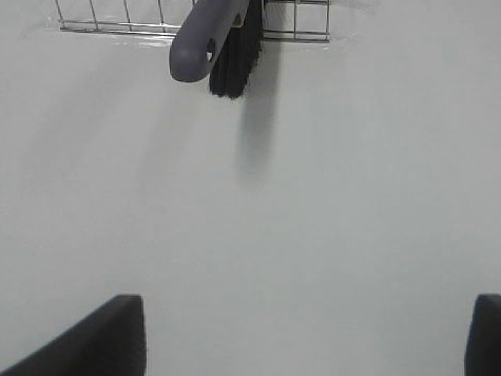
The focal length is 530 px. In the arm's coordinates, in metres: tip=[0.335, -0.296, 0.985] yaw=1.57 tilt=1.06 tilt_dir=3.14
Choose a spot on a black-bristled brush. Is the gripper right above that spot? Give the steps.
Black-bristled brush: at (218, 39)
Going straight down, the gripper lands: below the image
Gap right in the image ~ -0.058 m
Gap up in the image ~ 0.277 m
Image right, in the arm's axes = (cos(yaw), sin(yaw)) = (cos(1.57), sin(1.57)) = (0.001, 1.000)
Image up, in the arm's axes = (-sin(yaw), cos(yaw)) = (-1.000, 0.001)
Move = gap right * image right + gap up * image up = -0.058 * (0.001, 1.000) + 0.277 * (-1.000, 0.001) = (-0.277, -0.058) m
New position = tip + move = (0.335, -0.296) + (-0.277, -0.058) = (0.058, -0.354) m
Length of the move = sqrt((-0.277)**2 + (-0.058)**2) = 0.283 m
Lined up (within 0.02 m)? 0.283 >= 0.02, so no
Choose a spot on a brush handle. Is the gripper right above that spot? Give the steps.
Brush handle: at (220, 7)
Going straight down, the gripper lands: below the image
Gap right in the image ~ -0.058 m
Gap up in the image ~ 0.305 m
Image right, in the arm's axes = (cos(yaw), sin(yaw)) = (cos(1.57), sin(1.57)) = (0.001, 1.000)
Image up, in the arm's axes = (-sin(yaw), cos(yaw)) = (-1.000, 0.001)
Move = gap right * image right + gap up * image up = -0.058 * (0.001, 1.000) + 0.305 * (-1.000, 0.001) = (-0.305, -0.058) m
New position = tip + move = (0.335, -0.296) + (-0.305, -0.058) = (0.030, -0.354) m
Length of the move = sqrt((-0.305)**2 + (-0.058)**2) = 0.310 m
Lined up (within 0.02 m)? 0.310 >= 0.02, so no
